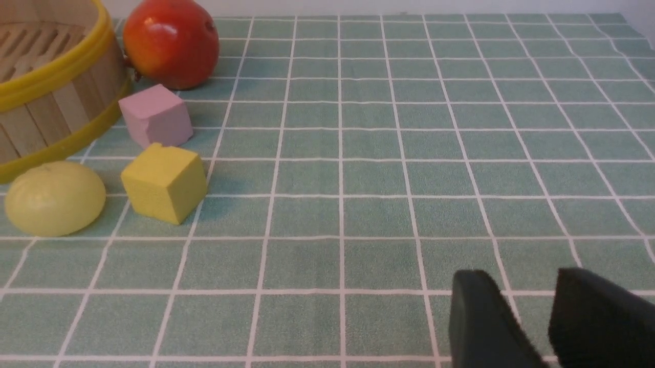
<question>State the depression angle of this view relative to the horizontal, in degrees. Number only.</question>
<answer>43</answer>
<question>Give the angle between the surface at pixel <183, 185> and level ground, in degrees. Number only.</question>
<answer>89</answer>
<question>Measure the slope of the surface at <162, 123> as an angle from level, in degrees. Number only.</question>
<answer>86</answer>
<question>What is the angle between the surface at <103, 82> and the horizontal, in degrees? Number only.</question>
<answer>89</answer>
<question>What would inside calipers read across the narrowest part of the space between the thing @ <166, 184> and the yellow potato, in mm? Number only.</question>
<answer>16</answer>
